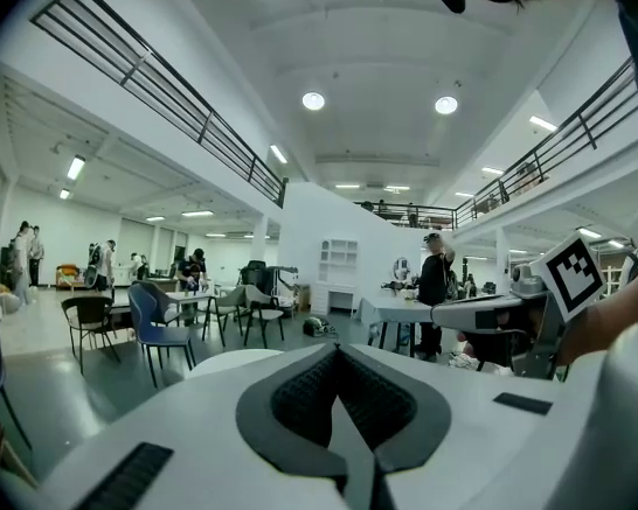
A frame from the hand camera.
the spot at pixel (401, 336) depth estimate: 2.46 m
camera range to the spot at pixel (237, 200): 3.59 m
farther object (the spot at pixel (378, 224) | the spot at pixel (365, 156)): The spot at pixel (365, 156)
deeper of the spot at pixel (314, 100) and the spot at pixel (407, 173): The spot at pixel (407, 173)
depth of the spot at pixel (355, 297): 4.40 m
